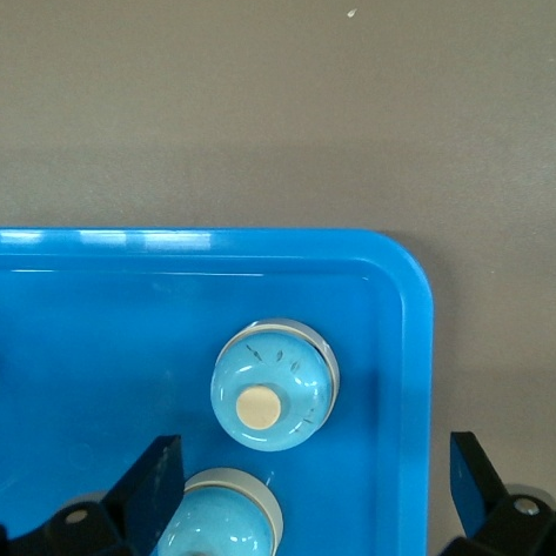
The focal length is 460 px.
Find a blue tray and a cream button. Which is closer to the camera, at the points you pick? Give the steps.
Blue tray: at (99, 327), depth ≈ 25.0 cm
Cream button: at (258, 403), depth ≈ 19.8 cm
Comparison: 19.8 < 25.0
Answer: cream button
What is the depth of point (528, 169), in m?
0.220
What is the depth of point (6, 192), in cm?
24.9
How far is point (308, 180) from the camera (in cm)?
23.1
